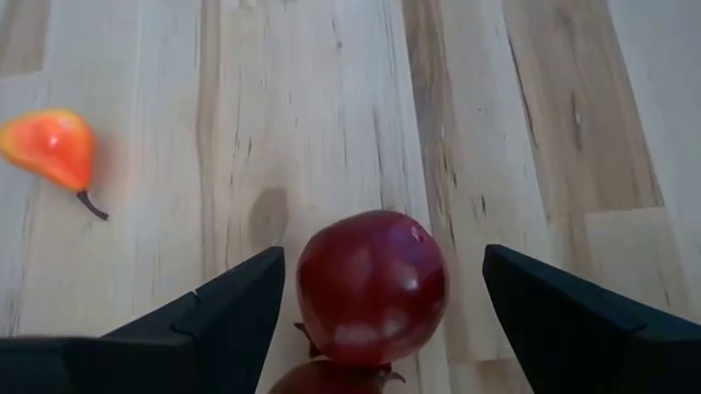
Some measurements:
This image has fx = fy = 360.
Not the pixel distance, the real one: how far is the point at column 426, row 172 from the point at column 440, row 244?
(A) 0.7 inches (B) 1.2 inches
-> B
How far away does the point at column 426, row 172 sit from the point where this was shot?
(A) 10.2 inches (B) 5.7 inches (C) 31.9 inches (D) 18.0 inches
-> B
What's the distance to the point at column 492, row 298 from the camera position?
(A) 4.0 inches (B) 8.6 inches (C) 5.9 inches
-> A
What depth does the camera see the point at column 351, row 171 at?
(A) 19.0 inches (B) 12.8 inches (C) 5.9 inches (D) 8.7 inches
-> C
